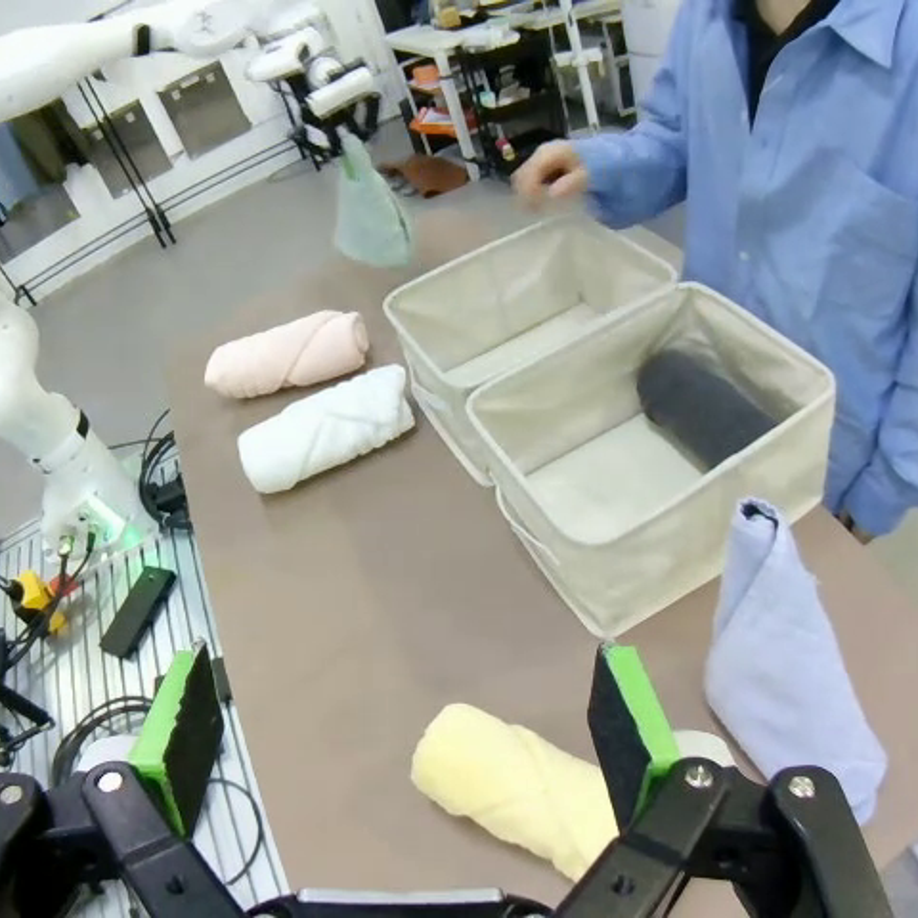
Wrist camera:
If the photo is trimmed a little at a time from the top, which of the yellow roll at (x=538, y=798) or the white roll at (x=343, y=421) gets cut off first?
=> The white roll.
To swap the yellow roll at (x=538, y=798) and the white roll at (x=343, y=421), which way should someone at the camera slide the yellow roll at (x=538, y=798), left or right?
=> Left.
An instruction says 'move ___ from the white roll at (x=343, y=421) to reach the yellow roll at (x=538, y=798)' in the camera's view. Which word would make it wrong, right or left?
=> Left.
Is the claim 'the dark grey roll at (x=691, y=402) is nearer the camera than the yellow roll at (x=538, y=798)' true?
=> No.
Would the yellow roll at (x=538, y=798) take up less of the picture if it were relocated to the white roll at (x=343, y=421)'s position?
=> Yes.
